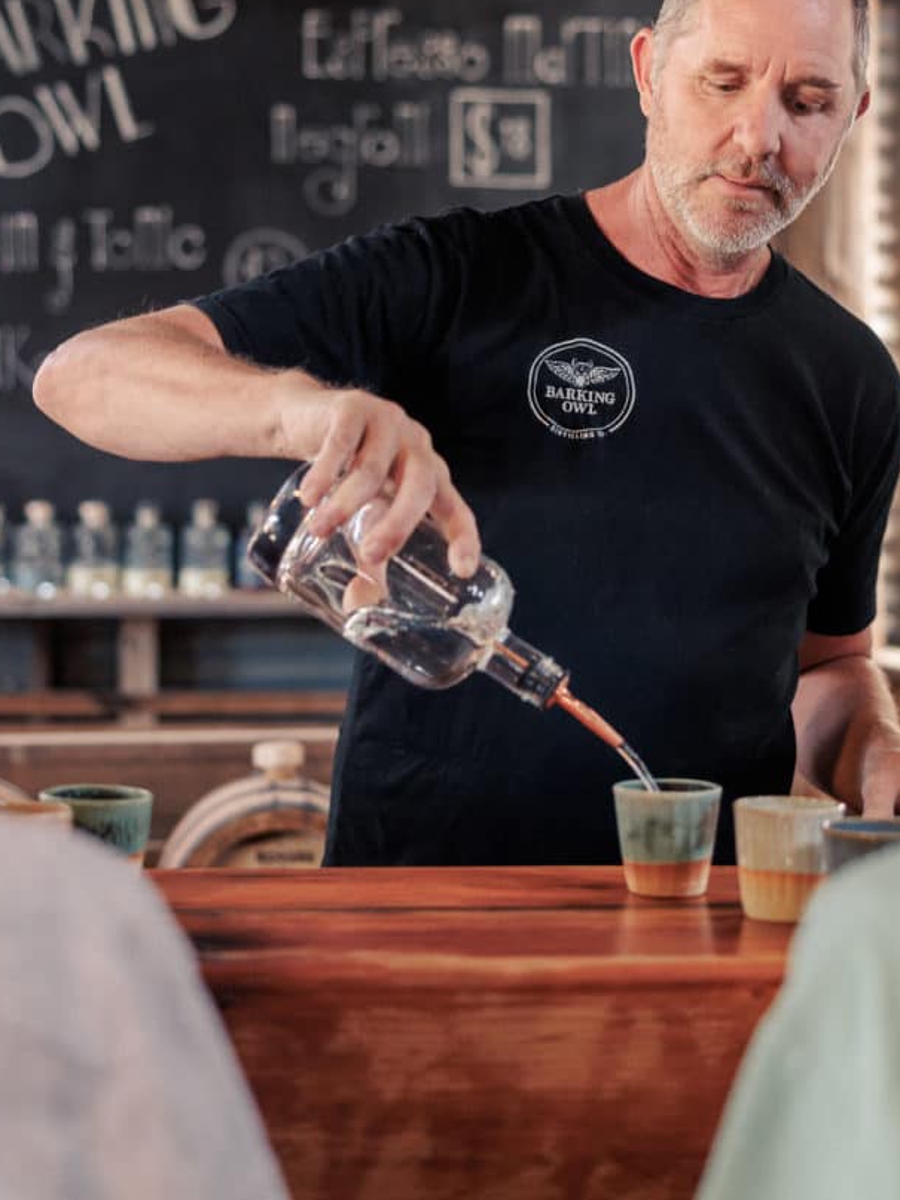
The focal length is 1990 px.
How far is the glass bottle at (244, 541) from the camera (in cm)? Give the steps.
Edges: (252, 502), (248, 591)
True size ≈ 26.0 cm
Size in pixels = √((252 - 248)² + (591 - 502)²) = 89 px
Distance from the camera = focal length × true size / size in pixels = 1990 × 26.0 / 89 = 581.3 cm
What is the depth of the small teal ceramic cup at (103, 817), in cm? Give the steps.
Edges: (40, 794), (153, 806)
True size ≈ 9.7 cm
Size in pixels = √((153 - 40)² + (806 - 794)²) = 114 px
Distance from the camera = focal length × true size / size in pixels = 1990 × 9.7 / 114 = 169.3 cm
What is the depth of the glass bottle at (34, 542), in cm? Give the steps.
Edges: (42, 500), (35, 596)
True size ≈ 27.2 cm
Size in pixels = √((42 - 35)² + (596 - 500)²) = 96 px
Distance from the camera = focal length × true size / size in pixels = 1990 × 27.2 / 96 = 563.8 cm
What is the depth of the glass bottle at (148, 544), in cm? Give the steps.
Edges: (148, 502), (148, 597)
True size ≈ 27.4 cm
Size in pixels = 597 - 502 = 95 px
Distance from the camera = focal length × true size / size in pixels = 1990 × 27.4 / 95 = 574.0 cm
